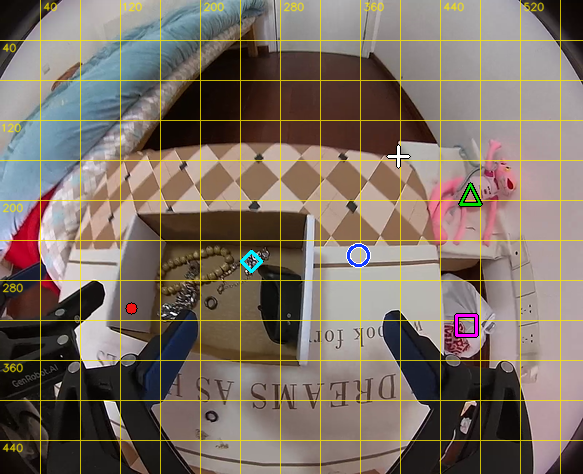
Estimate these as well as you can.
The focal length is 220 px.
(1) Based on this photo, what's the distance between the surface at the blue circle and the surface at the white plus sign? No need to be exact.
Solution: 927 mm.
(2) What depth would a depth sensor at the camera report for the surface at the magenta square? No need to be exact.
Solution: 452 mm.
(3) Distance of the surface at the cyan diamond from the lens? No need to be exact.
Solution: 241 mm.
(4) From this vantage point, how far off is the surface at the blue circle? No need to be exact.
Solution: 246 mm.
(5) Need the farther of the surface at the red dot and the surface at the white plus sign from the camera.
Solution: The surface at the white plus sign.
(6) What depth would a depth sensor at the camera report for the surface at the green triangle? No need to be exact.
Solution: 516 mm.
